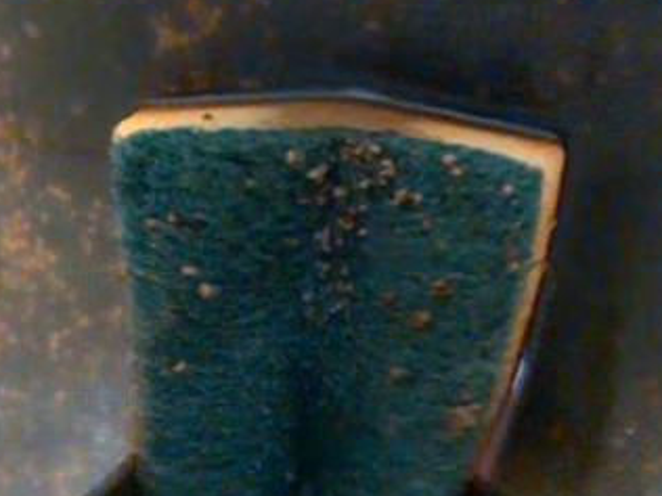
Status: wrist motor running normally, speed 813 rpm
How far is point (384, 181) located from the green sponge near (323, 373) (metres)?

Straight line: 0.022m.

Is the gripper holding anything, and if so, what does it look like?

It appears to be holding a green scouring sponge with a pale yellowish edge.

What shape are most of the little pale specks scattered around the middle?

Small and roundish, like crumbs

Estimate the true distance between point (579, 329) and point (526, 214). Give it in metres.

My estimate is 0.034m.

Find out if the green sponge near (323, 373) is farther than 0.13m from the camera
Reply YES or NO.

NO

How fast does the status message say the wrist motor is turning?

The wrist motor is turning at 813 rpm.

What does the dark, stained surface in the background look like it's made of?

Metal

